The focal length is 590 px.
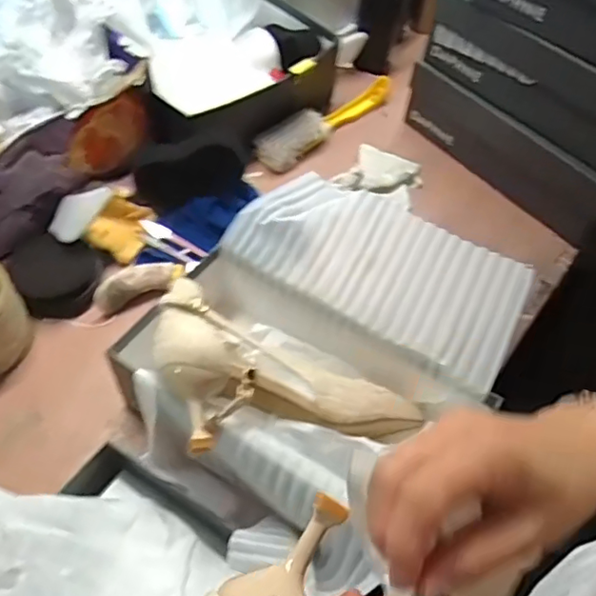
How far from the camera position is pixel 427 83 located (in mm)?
743

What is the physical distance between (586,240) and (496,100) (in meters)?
0.414

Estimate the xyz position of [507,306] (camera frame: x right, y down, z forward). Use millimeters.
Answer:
(202, 8, 565)

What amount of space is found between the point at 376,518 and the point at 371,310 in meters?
0.332

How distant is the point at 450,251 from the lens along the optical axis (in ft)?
1.841

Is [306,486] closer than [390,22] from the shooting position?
Yes

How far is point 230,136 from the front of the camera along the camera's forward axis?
2.158 ft

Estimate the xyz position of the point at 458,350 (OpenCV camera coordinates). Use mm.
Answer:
(157, 52, 574)

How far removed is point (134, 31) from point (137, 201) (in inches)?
7.75

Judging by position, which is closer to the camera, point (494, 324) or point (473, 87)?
point (494, 324)

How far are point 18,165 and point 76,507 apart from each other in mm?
333

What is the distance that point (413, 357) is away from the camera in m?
0.510

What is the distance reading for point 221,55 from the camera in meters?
0.800

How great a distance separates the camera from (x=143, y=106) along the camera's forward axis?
0.647 m

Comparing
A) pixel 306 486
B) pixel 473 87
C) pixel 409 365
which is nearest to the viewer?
pixel 306 486

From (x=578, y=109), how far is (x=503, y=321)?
0.806 ft

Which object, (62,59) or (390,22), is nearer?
(62,59)

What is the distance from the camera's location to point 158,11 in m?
0.804

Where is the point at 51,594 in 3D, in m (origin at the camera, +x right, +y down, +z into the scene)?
(-0.165, 0.199, 0.394)

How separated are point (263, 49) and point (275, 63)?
2.4cm

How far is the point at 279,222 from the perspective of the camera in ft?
1.787

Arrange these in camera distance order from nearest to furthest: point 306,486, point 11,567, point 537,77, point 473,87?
point 11,567 < point 306,486 < point 537,77 < point 473,87

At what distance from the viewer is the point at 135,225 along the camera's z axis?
2.181 feet
